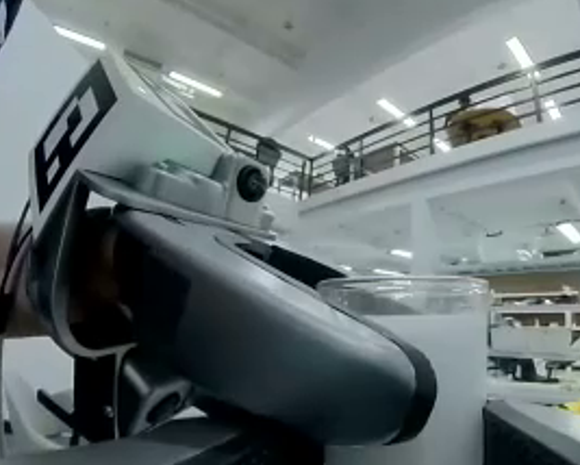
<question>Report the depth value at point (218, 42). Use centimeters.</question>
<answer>~609.7cm</answer>
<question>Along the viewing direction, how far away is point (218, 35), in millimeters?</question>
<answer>~5932mm</answer>
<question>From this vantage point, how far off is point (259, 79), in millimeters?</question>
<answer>~6919mm</answer>
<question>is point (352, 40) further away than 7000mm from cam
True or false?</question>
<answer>False</answer>
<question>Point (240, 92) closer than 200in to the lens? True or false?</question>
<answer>False</answer>
